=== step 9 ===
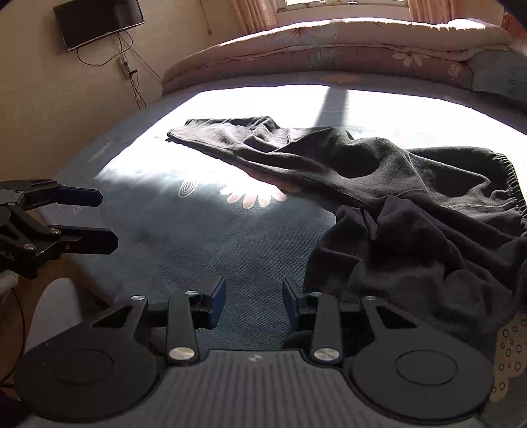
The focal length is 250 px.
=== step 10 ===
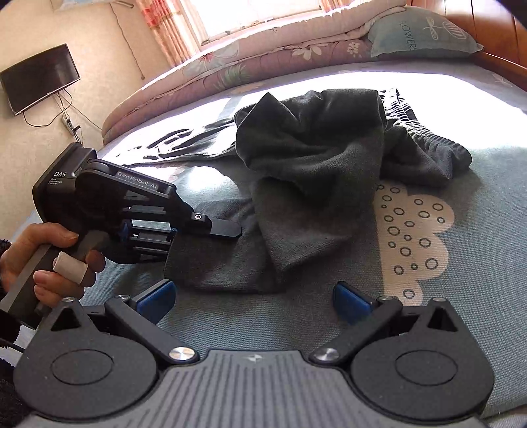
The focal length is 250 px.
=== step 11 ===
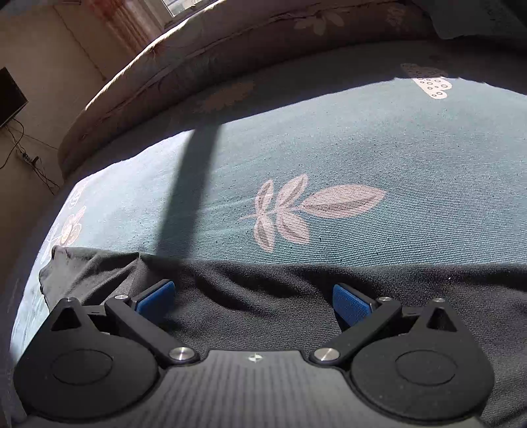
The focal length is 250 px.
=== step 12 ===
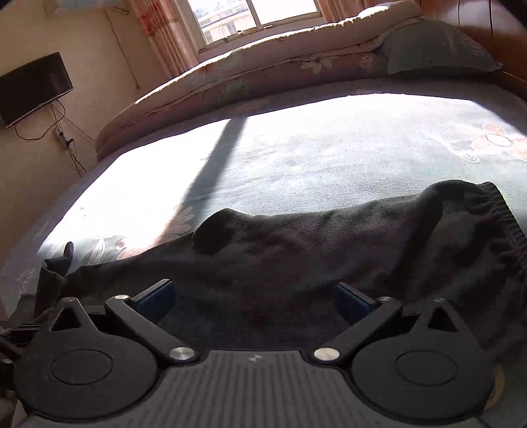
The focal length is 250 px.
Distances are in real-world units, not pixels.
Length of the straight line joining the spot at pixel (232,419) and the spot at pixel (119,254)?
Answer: Approximately 35.9 centimetres
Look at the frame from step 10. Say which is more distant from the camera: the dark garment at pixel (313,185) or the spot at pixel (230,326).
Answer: The dark garment at pixel (313,185)
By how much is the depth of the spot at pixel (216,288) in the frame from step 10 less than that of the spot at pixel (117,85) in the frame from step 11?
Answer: 44.0 centimetres
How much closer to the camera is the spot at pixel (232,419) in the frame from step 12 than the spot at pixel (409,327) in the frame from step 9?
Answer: 3.0 centimetres
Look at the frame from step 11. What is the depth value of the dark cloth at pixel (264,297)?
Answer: Approximately 16.7 centimetres
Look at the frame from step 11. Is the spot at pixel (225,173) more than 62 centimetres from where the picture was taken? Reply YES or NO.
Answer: NO
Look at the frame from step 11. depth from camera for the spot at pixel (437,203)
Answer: Approximately 14.4 centimetres
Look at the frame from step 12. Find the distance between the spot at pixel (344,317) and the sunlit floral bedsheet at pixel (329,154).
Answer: Approximately 28.0 centimetres
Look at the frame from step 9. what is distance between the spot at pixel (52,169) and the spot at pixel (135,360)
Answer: Approximately 178.9 centimetres
